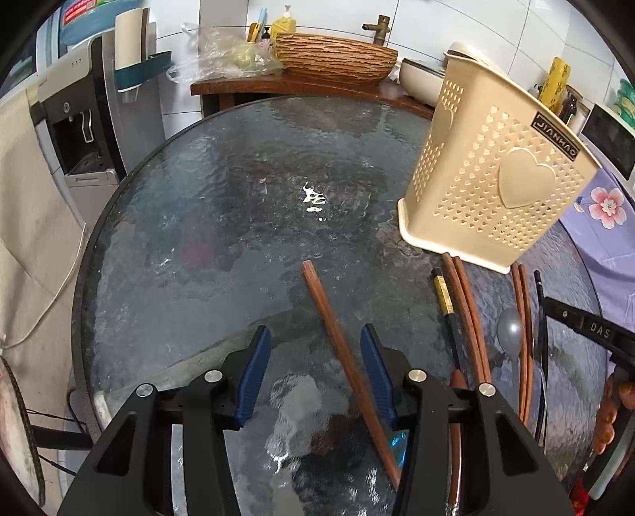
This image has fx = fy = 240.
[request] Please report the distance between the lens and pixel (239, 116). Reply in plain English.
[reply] Relative to the camera, pixel (239, 116) sits at a depth of 326 millimeters.
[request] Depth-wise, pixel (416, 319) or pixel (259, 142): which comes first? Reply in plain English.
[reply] Of pixel (416, 319) and pixel (259, 142), the shallower in depth is pixel (416, 319).
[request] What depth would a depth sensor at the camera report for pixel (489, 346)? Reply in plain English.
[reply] Measured from the camera, pixel (489, 346) is 151 millimeters away.
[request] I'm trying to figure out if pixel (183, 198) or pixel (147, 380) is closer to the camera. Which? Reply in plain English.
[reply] Weighing pixel (183, 198) against pixel (147, 380) for camera distance, the nearer is pixel (147, 380).
